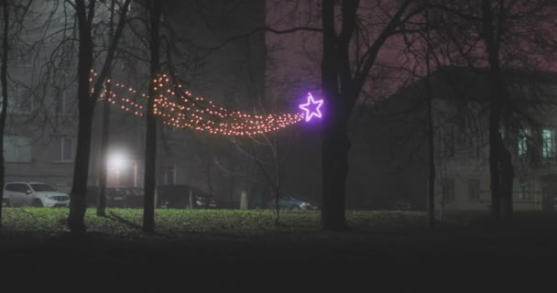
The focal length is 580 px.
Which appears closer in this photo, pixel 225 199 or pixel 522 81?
pixel 522 81

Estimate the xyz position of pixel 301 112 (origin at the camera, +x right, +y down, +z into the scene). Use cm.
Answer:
(82, -121, 2048)

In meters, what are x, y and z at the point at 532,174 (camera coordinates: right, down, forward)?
(20.78, 2.28, 47.47)

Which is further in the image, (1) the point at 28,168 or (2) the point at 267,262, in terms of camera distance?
(1) the point at 28,168

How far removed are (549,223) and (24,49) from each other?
72.1 ft

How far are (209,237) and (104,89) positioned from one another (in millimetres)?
7741

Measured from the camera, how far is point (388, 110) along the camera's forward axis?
36.1 meters

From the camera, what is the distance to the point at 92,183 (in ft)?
155

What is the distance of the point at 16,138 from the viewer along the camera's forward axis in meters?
43.9

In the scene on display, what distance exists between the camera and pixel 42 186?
36.5 metres

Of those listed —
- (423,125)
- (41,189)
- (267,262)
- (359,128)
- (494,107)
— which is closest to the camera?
(267,262)

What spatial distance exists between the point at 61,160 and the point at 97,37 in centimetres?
3143

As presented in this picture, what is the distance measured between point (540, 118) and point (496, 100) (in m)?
23.4

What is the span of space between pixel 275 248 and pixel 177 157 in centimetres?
3845

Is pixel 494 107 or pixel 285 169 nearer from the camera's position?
pixel 494 107

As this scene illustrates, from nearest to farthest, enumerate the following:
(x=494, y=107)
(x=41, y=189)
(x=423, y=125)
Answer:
(x=494, y=107) → (x=423, y=125) → (x=41, y=189)

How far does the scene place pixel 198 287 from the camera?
796 centimetres

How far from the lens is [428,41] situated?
60.4 feet

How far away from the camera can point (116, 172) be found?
4859cm

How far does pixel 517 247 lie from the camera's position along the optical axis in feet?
46.6

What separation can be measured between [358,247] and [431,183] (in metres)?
9.42

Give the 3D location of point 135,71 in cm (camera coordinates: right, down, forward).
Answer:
(-443, -231, 1794)

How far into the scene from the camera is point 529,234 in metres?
18.4
